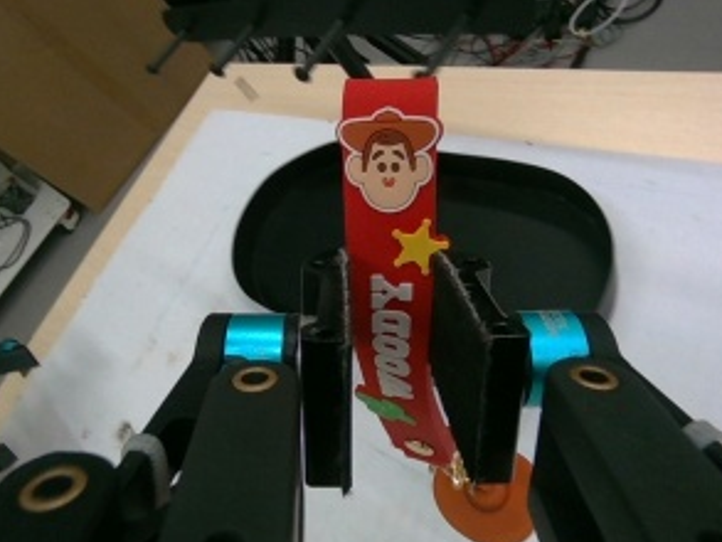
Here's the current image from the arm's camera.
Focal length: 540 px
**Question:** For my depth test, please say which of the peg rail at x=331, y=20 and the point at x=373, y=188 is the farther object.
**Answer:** the peg rail at x=331, y=20

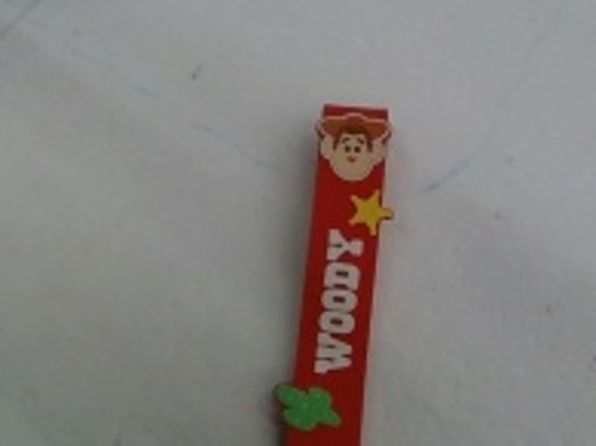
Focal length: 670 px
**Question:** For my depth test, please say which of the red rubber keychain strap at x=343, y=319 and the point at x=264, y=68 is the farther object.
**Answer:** the point at x=264, y=68

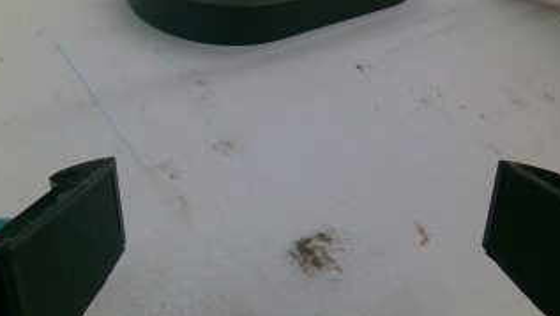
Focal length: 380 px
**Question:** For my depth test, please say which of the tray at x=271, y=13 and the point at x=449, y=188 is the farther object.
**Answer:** the tray at x=271, y=13

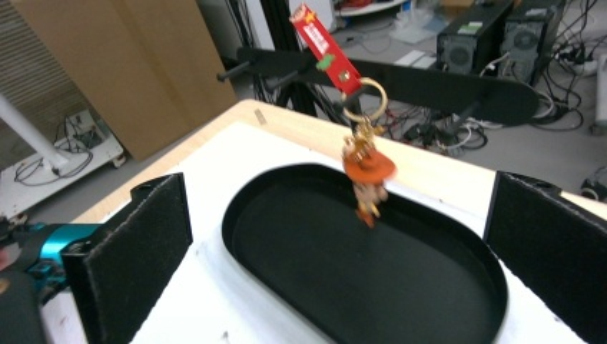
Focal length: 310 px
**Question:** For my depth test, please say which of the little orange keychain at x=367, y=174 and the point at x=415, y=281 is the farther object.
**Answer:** the point at x=415, y=281

